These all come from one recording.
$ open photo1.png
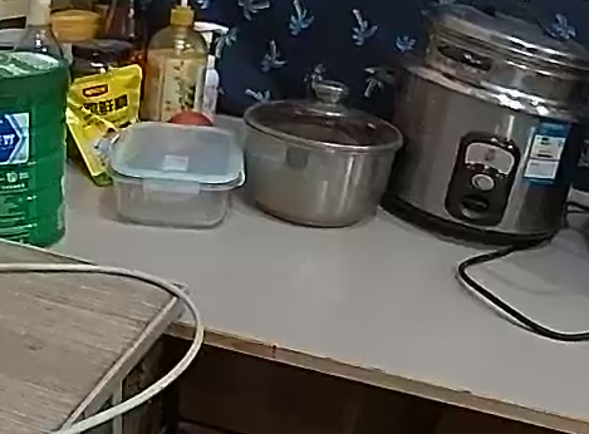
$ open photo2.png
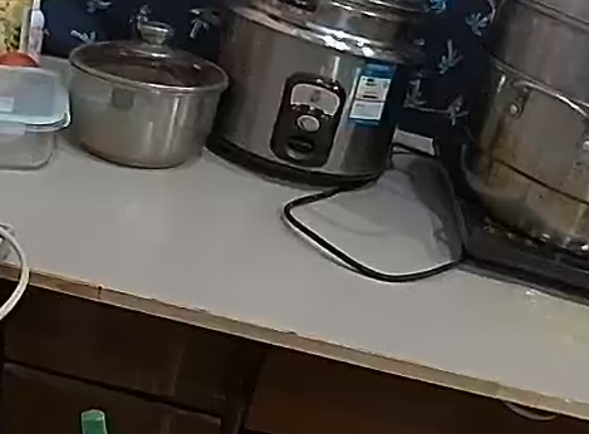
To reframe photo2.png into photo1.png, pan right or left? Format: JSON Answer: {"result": "left"}
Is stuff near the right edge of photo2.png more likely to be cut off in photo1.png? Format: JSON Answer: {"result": "yes"}
